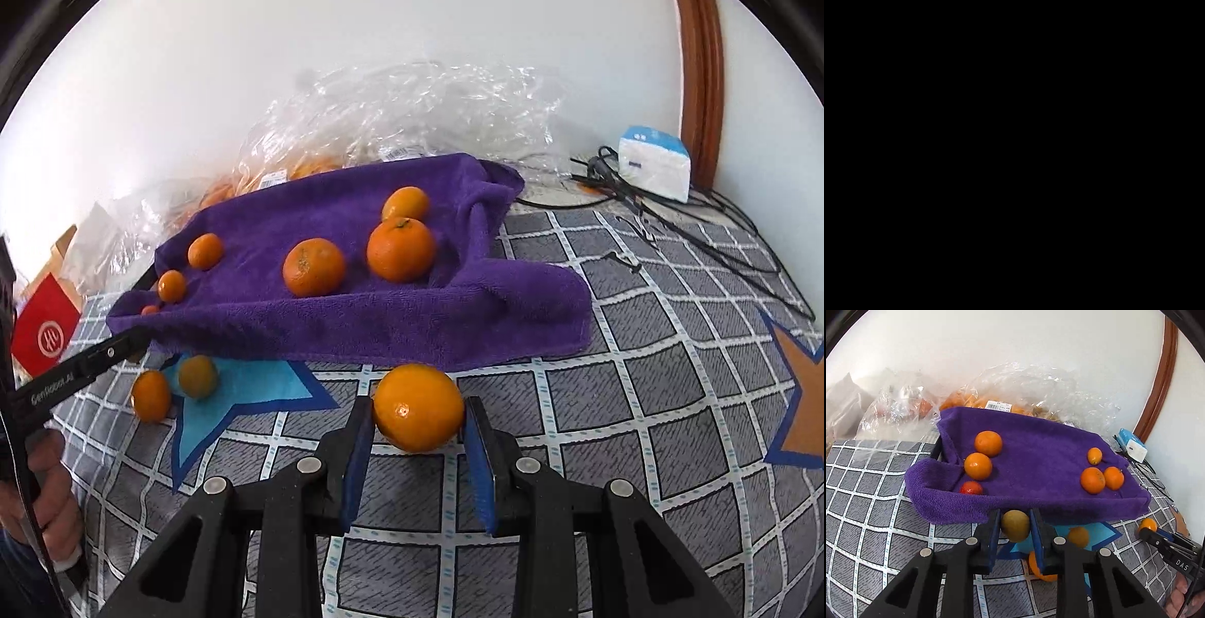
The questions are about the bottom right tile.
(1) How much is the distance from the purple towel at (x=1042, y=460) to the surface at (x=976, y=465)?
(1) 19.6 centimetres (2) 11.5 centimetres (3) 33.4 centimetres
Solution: 2
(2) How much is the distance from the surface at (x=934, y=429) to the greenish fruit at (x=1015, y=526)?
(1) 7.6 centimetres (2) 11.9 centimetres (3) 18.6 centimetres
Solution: 3
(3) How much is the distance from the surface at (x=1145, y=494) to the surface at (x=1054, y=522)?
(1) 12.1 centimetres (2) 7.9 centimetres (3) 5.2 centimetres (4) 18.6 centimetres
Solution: 4
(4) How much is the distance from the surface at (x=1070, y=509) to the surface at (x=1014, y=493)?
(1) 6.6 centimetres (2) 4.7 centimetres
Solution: 1
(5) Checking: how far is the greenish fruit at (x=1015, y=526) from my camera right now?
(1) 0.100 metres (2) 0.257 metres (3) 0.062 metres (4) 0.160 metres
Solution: 1
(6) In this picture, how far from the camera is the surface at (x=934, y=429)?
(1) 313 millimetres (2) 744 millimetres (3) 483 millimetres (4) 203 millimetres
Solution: 4
